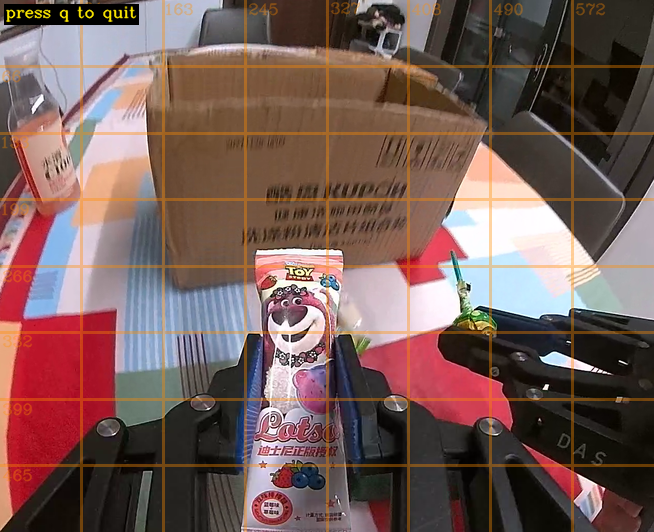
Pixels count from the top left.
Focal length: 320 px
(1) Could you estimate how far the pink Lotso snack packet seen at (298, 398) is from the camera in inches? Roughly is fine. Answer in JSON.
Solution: {"result_in": 4}
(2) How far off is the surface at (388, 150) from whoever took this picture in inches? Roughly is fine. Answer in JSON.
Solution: {"result_in": 8}
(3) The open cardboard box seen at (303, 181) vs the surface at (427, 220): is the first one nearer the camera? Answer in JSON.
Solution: {"result": true}
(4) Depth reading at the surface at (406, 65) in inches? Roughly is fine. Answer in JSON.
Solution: {"result_in": 26}
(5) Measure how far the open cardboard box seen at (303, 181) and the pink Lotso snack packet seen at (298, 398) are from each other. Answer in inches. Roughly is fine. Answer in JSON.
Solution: {"result_in": 5}
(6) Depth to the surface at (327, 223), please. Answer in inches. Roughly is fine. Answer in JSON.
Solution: {"result_in": 9}
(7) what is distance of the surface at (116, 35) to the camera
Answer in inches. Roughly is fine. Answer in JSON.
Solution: {"result_in": 46}
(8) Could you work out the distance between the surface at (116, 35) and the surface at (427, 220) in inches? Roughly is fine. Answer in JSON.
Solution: {"result_in": 81}
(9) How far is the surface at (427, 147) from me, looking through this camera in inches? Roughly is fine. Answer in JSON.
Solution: {"result_in": 8}
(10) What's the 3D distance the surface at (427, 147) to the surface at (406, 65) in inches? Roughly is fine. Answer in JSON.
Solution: {"result_in": 24}
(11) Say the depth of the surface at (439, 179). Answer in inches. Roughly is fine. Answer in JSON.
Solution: {"result_in": 9}
